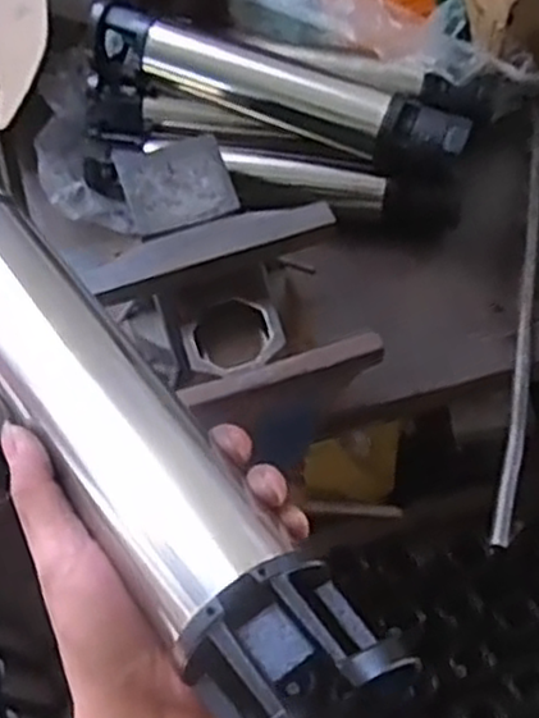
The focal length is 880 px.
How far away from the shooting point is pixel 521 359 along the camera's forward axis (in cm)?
83.0

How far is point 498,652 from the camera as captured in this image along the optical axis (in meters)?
1.070

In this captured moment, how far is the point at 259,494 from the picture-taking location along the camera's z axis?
332mm

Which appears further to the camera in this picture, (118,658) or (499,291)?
(499,291)

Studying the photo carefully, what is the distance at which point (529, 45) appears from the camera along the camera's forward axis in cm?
95.2

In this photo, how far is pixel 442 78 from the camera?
35.58 inches

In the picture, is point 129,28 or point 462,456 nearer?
point 129,28

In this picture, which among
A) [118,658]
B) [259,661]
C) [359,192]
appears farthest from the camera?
[359,192]

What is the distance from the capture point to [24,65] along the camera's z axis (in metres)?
0.883

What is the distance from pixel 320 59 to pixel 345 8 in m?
0.051

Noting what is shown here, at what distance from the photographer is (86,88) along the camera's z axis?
94.4 cm

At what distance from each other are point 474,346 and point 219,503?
55.3 centimetres

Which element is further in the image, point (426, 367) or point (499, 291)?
point (499, 291)

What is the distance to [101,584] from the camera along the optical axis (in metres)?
0.323

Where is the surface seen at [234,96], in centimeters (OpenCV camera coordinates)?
(-3.2, -24.9, 88.3)

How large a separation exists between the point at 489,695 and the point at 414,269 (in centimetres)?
55.4

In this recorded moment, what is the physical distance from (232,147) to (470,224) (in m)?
0.254

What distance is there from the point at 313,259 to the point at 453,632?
52.3 centimetres

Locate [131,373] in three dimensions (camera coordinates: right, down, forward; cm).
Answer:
(-5.8, 0.7, 37.6)

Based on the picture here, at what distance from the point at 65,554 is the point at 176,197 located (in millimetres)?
476

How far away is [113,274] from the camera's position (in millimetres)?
678

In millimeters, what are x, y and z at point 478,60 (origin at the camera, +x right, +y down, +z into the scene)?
(205, -289, 901)

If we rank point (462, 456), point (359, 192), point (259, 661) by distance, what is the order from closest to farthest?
point (259, 661) < point (359, 192) < point (462, 456)
